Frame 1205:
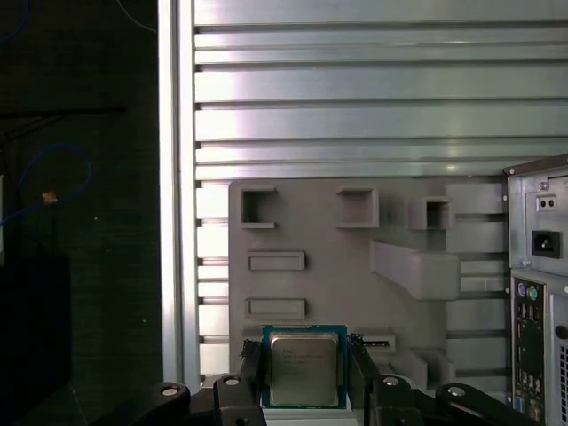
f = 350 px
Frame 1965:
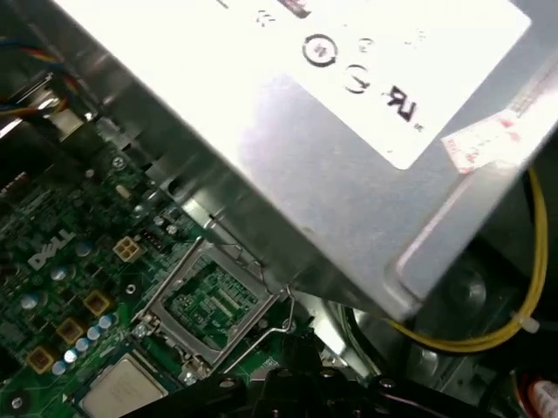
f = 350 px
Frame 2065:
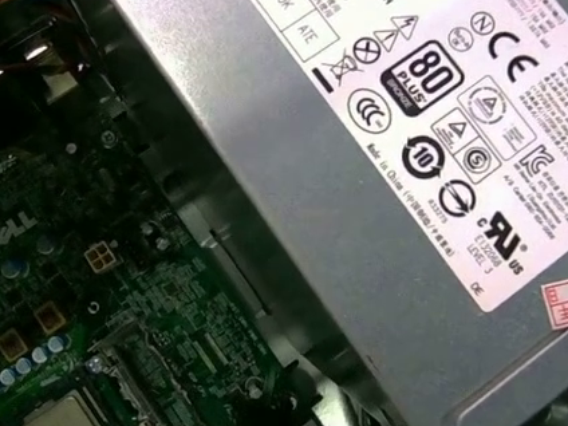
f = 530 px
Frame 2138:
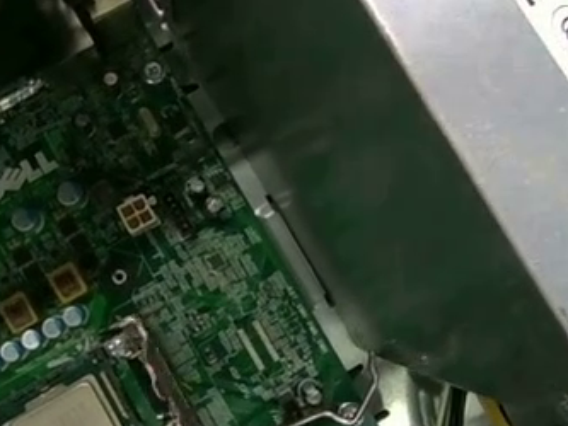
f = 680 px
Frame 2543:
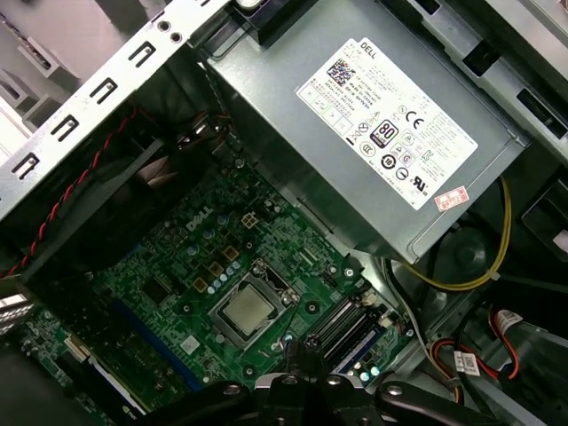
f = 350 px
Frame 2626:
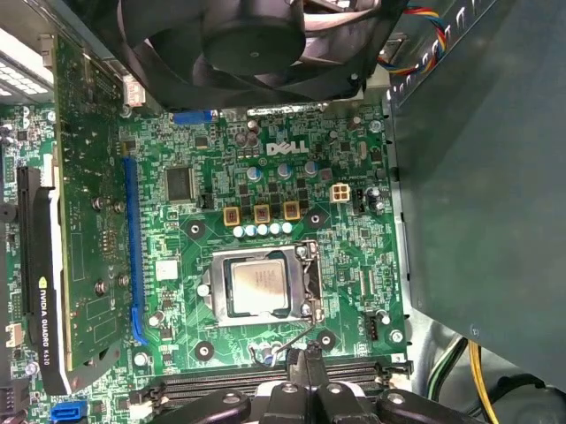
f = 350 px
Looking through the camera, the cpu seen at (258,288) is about 21.1 cm away.
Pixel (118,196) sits 19.7 cm from the camera.
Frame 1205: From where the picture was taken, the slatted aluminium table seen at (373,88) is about 35.9 cm away.
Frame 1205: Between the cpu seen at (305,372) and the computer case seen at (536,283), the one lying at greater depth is the computer case.
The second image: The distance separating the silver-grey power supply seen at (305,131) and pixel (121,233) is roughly 16.1 cm.
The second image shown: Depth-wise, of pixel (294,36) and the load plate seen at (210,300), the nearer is pixel (294,36).
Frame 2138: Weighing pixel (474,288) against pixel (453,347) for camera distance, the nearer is pixel (474,288).
